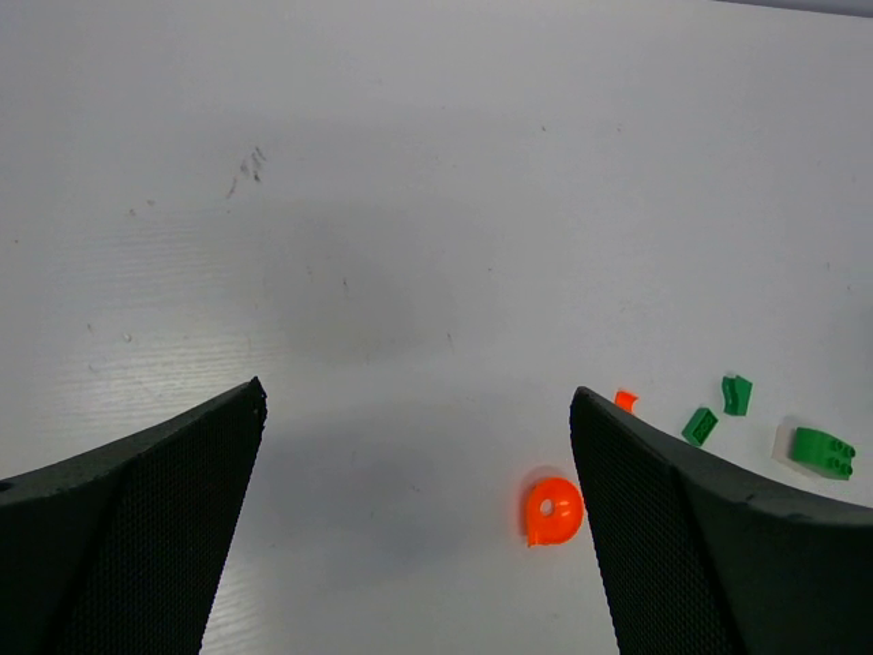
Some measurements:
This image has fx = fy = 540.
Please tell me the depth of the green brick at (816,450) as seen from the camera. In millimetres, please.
Maybe 464 millimetres.
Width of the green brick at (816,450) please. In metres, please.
I'd put it at 0.04 metres.
